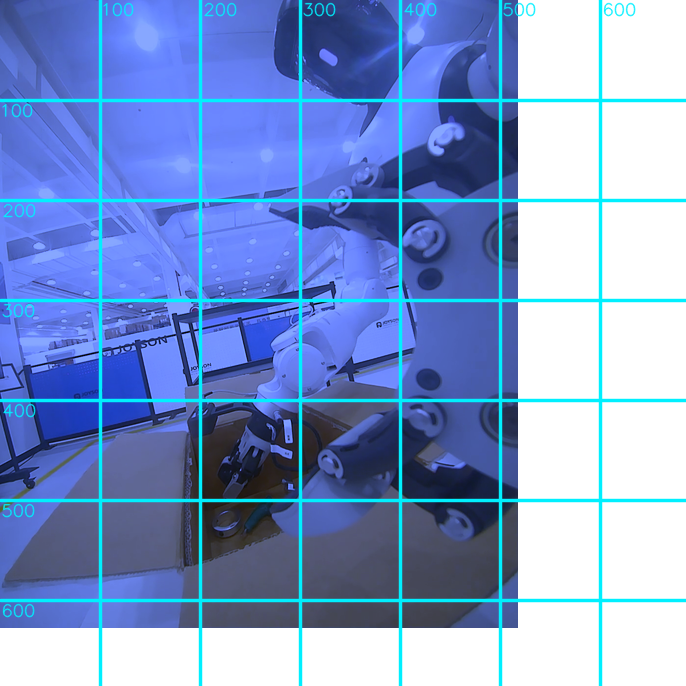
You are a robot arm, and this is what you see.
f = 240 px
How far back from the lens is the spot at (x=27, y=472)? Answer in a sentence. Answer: From the lens, the spot at (x=27, y=472) is about 2.13 m away.
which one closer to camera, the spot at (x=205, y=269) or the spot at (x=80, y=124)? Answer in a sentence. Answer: Depth-wise, of the spot at (x=205, y=269) and the spot at (x=80, y=124), the nearer is the spot at (x=80, y=124).
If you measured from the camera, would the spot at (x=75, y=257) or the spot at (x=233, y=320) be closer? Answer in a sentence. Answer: When the spot at (x=75, y=257) and the spot at (x=233, y=320) are compared by distance to the camera, the closer is the spot at (x=233, y=320).
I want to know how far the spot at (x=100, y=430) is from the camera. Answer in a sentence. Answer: The spot at (x=100, y=430) is at a depth of 2.93 m.
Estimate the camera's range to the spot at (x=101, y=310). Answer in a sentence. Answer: The estimated depth of the spot at (x=101, y=310) from the camera is 5.60 m.
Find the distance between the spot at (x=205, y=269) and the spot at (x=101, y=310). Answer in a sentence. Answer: A straight line from the spot at (x=205, y=269) to the spot at (x=101, y=310) would be 2.77 m long.
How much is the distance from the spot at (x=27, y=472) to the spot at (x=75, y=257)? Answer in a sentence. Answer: The segment joining the spot at (x=27, y=472) and the spot at (x=75, y=257) has a length of 3.80 m.
